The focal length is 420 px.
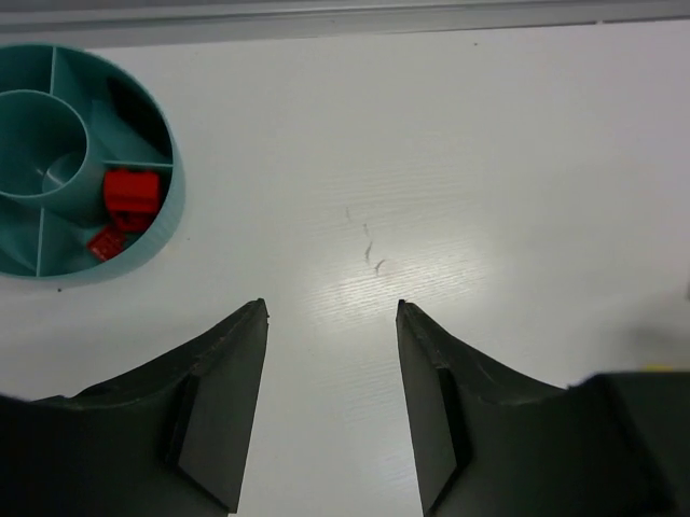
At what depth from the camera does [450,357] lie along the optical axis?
9.2 centimetres

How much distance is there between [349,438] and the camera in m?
0.374

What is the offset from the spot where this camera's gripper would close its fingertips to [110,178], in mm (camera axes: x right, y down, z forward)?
(-144, -70, 115)

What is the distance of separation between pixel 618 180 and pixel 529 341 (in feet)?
0.727

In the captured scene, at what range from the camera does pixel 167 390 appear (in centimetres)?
7.3

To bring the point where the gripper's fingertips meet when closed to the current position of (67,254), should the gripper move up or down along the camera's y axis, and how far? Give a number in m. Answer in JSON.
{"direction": "up", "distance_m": 0.021}

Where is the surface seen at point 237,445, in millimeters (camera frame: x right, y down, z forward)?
(-30, 51, 114)

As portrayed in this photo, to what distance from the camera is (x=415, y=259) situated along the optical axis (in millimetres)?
408

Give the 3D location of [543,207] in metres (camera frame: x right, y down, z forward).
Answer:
(0.209, -0.056, 0.452)

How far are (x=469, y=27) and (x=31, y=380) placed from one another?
0.528 m

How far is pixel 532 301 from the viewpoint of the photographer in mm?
435

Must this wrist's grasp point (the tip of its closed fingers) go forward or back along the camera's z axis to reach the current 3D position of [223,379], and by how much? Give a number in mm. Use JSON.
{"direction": "back", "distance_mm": 48}

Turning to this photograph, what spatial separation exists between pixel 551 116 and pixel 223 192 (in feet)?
1.192

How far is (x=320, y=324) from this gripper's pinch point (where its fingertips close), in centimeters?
23.4

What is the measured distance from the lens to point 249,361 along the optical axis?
128mm

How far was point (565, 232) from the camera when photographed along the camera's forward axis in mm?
455

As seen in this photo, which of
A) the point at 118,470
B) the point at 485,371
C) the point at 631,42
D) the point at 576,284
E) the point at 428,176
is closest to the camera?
the point at 118,470

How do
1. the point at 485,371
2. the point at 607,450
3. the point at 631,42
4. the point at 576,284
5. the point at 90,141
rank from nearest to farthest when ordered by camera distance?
the point at 607,450 < the point at 485,371 < the point at 90,141 < the point at 576,284 < the point at 631,42

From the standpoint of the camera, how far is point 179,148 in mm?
364

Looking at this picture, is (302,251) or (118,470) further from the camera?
(302,251)

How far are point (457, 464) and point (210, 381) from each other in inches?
2.10

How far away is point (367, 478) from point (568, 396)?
379 millimetres

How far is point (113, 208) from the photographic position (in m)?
0.275

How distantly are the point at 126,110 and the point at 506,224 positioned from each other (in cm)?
36.0

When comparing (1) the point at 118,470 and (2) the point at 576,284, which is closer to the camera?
(1) the point at 118,470

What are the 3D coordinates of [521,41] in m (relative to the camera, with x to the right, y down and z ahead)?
(0.193, -0.244, 0.468)

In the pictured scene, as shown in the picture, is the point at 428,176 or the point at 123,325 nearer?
the point at 123,325
